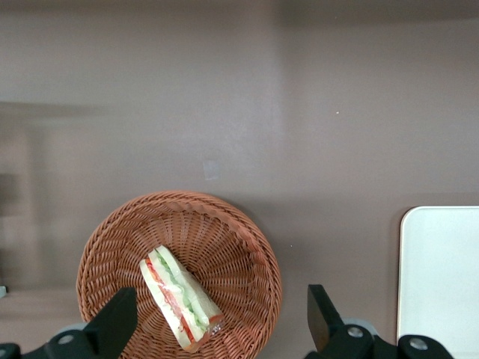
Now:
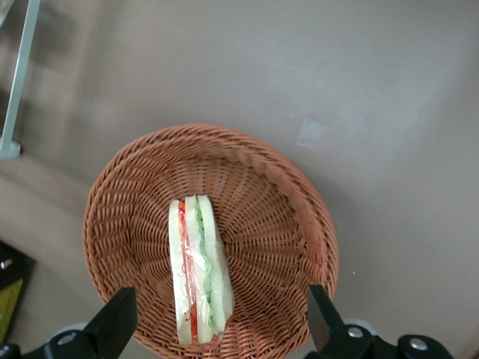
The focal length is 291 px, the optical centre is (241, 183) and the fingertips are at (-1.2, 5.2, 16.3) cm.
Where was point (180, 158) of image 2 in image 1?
[133, 230]
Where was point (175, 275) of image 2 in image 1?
[161, 307]
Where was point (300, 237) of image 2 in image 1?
[241, 240]
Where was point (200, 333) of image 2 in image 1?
[194, 334]
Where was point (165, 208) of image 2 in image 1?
[138, 270]
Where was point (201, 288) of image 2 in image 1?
[183, 306]
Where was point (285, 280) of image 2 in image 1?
[248, 277]
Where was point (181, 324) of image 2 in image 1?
[179, 336]
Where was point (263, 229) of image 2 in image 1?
[213, 248]
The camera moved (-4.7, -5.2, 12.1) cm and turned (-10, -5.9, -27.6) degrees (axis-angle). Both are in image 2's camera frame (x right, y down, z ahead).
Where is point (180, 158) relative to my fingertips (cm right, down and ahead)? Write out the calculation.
Same point in image 1: (133, 230)
Lens distortion: small
Corrected for the turn = (133, 230) rotated by (10, 5.9, 27.6) degrees = (168, 133)
Disparity in y = 133 - 158 = -25 px
Pixels from centre = 133 - 183 = -50 px
Depth = (focal length * move down - pixels from centre * move ahead) / disparity = (291 * (-5.2) - (-50) * 12.1) / (-25) = (-1513.2 - (-605)) / (-25) = -908.2 / (-25) = 36.3 cm
Right of the camera = (x - centre x) * depth / focal length = (180 - 241) * 36.3 / 291 = -7.6 cm
Down from the camera = (y - centre y) * depth / focal length = (158 - 183) * 36.3 / 291 = -3.1 cm
Offset = (right, down, depth) - fingertips = (-7.6, -3.1, 36.3) - (-1.2, 5.2, 16.3) = (-6.4, -8.3, 20.0) cm
If I closed now, would that point be between the fingertips? no
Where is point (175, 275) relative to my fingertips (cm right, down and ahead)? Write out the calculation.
Same point in image 1: (161, 307)
Lens distortion: small
Corrected for the turn = (161, 307) rotated by (10, 5.9, 27.6) degrees = (161, 210)
Disparity in y = 210 - 275 = -65 px
Pixels from centre = 210 - 183 = 27 px
Depth = (focal length * move down - pixels from centre * move ahead) / disparity = (291 * (-5.2) - 27 * 12.1) / (-65) = (-1513.2 - 326.7) / (-65) = -1839.9 / (-65) = 28.3 cm
Right of the camera = (x - centre x) * depth / focal length = (175 - 241) * 28.3 / 291 = -6.4 cm
Down from the camera = (y - centre y) * depth / focal length = (275 - 183) * 28.3 / 291 = 8.9 cm
Offset = (right, down, depth) - fingertips = (-6.4, 8.9, 28.3) - (-1.2, 5.2, 16.3) = (-5.2, 3.7, 12.0) cm
If I closed now, would that point be between the fingertips? no
